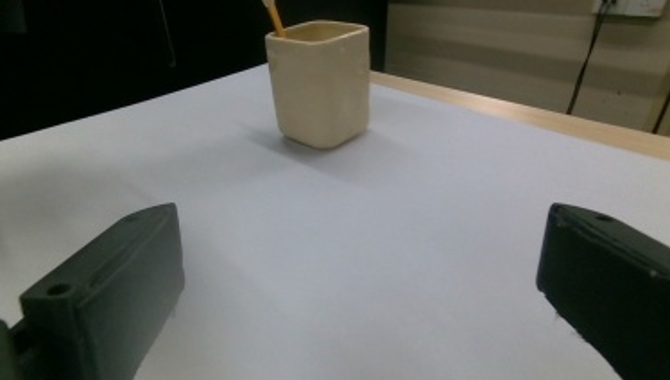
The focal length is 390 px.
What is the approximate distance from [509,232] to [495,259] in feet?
0.10

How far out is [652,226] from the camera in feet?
0.91

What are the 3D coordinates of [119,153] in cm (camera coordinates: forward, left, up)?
(43.1, 24.4, 4.1)

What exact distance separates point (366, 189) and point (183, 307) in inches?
6.86

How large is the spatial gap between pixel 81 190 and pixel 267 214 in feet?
0.65

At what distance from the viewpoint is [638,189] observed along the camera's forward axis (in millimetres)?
315

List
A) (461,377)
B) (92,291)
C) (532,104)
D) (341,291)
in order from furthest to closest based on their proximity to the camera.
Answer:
(532,104) → (341,291) → (461,377) → (92,291)

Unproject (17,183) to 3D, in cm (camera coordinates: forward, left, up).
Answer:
(38.9, 32.8, 0.7)

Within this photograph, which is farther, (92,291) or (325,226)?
(325,226)

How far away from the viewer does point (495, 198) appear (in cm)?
31.7

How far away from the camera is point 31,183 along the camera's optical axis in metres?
0.39

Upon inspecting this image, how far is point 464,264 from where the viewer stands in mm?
259

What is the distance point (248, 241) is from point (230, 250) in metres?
0.01

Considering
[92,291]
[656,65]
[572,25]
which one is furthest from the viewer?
[572,25]

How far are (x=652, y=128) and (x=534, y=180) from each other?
4.094ft

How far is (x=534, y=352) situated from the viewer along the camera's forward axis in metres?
0.20

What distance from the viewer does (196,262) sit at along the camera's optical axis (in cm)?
27.6

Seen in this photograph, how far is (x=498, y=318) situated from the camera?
0.728ft

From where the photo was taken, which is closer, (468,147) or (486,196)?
(486,196)

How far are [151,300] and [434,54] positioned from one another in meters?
1.70

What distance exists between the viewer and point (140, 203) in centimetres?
34.4

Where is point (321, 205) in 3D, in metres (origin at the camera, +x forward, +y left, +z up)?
(0.325, 0.011, -0.013)
